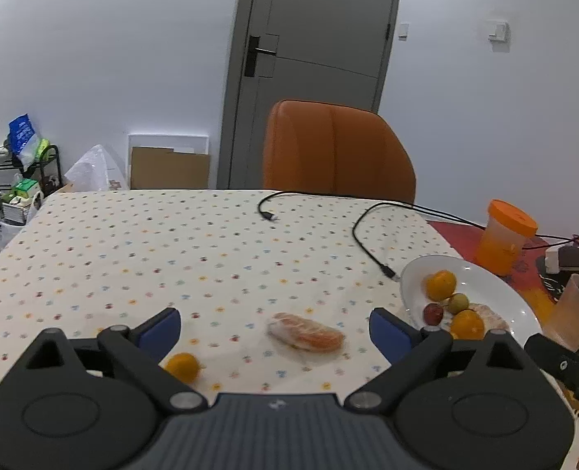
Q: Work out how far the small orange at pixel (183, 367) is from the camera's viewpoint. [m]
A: It's roughly 0.205 meters from the lens.
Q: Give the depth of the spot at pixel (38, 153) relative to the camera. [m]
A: The camera is 1.215 meters from the spot at pixel (38, 153).
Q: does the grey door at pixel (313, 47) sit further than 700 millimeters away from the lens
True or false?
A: True.
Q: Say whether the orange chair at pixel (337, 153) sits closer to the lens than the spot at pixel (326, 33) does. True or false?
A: True.
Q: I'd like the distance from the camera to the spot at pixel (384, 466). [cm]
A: I'd estimate 4.0 centimeters.
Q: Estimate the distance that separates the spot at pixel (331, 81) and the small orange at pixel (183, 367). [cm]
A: I get 167.8 centimeters.
